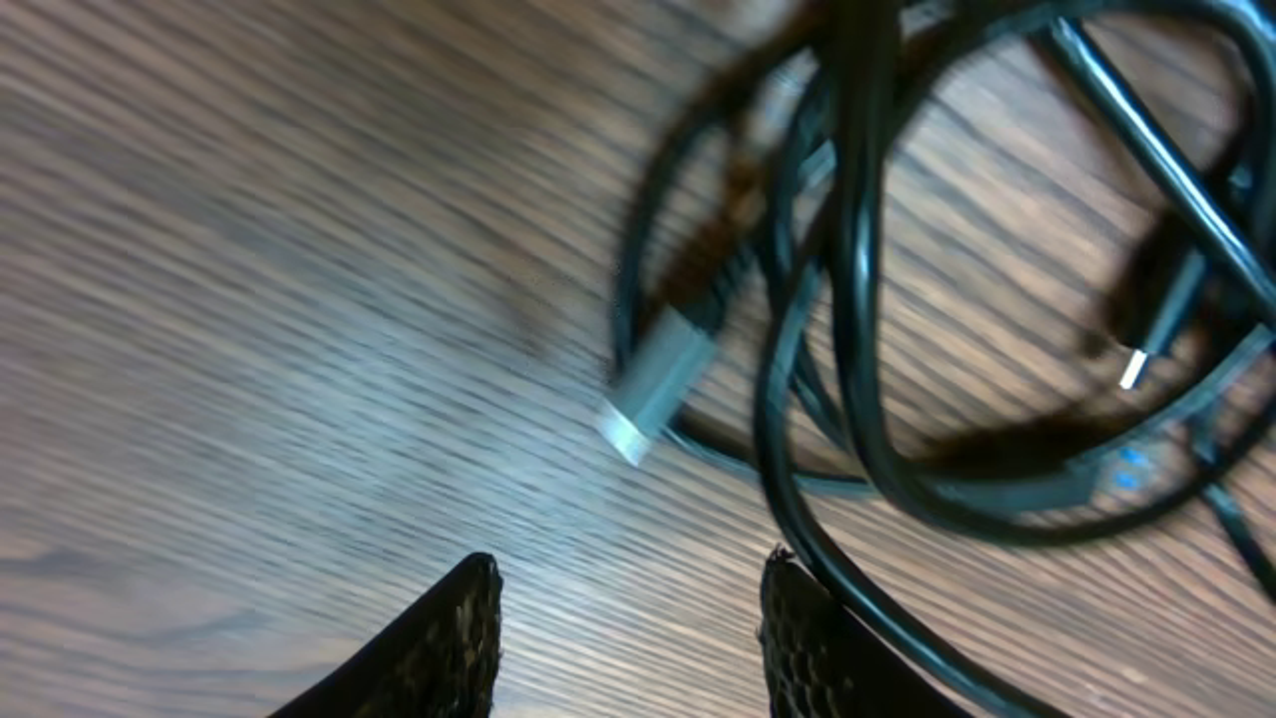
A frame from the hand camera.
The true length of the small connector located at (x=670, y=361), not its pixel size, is 2.6 cm.
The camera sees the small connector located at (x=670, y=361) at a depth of 11.1 cm.
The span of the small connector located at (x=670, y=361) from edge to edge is 1.1 cm.
